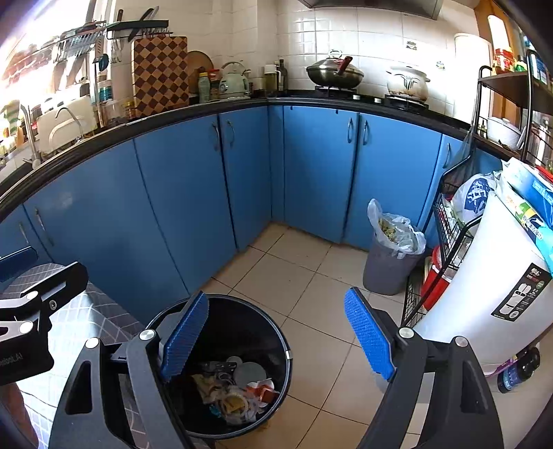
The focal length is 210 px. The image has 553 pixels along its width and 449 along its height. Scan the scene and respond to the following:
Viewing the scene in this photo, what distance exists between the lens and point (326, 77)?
87.8 centimetres

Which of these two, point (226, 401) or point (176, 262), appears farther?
point (176, 262)

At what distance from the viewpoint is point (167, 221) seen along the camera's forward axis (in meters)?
0.679

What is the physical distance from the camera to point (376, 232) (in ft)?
2.598

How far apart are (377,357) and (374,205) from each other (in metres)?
0.812

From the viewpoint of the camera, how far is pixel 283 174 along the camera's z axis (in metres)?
1.138

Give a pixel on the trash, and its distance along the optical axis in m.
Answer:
(237,391), 0.349 m

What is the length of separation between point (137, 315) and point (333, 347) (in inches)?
30.20

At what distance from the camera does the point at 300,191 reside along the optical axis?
1143 mm

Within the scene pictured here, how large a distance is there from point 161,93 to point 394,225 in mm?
1272

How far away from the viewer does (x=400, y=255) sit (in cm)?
73.8

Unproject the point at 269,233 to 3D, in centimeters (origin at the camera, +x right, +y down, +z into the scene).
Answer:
(-4.2, -0.4, 132.2)

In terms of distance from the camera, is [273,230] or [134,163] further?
[273,230]

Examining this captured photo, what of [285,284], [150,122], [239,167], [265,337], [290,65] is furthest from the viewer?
[290,65]

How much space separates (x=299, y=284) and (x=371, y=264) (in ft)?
1.169

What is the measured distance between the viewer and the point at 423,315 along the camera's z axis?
62.5cm

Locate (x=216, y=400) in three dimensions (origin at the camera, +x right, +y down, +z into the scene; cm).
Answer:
(-12.4, 34.3, 32.6)

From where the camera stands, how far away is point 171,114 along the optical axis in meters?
0.545

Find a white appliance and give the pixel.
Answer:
[484,294]

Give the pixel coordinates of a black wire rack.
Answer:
(449, 242)
